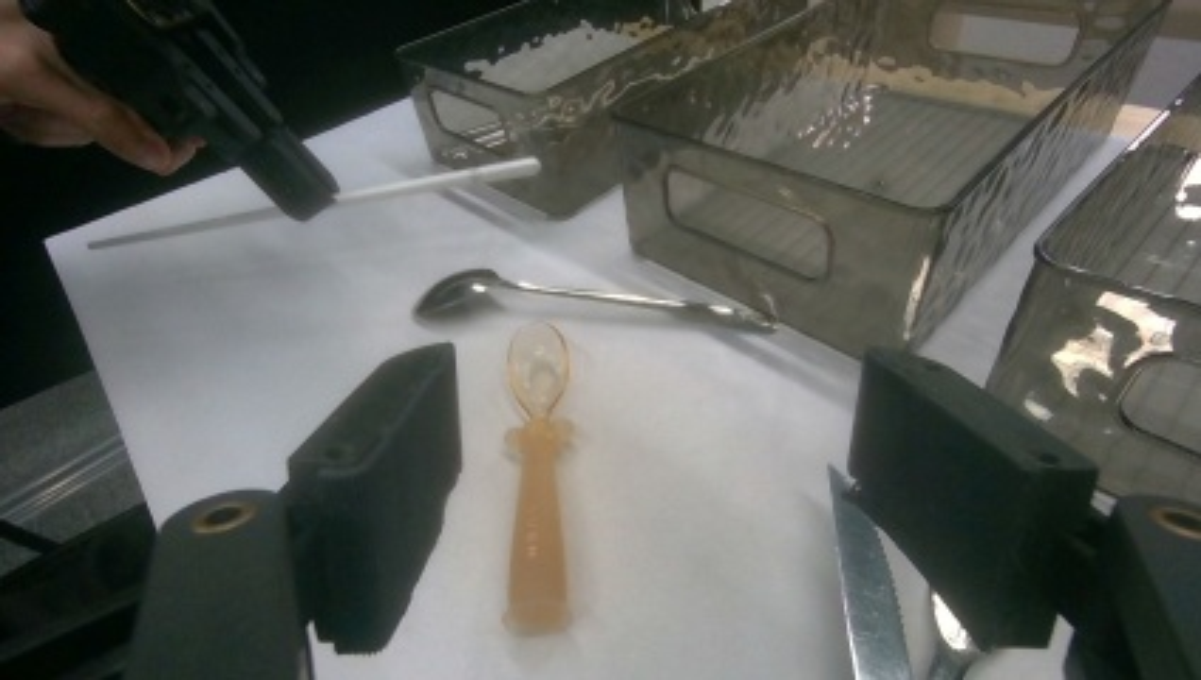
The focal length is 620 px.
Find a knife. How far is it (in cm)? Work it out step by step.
Location: (868, 593)
Opposite edges: (841, 578), (889, 570)
Size in pixels = √((889 − 841)² + (578 − 570)²) = 49 px
Physical size ≈ 1.4 cm
Distance = focal length × physical size / size in pixels = 620 × 1.4 / 49 = 17.7 cm
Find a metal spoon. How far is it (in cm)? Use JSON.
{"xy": [468, 284], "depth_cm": 32.3}
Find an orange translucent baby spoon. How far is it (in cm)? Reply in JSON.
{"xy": [539, 369], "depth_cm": 27.7}
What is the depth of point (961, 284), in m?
0.257
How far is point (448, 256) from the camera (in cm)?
35.3
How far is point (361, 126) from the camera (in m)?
0.511
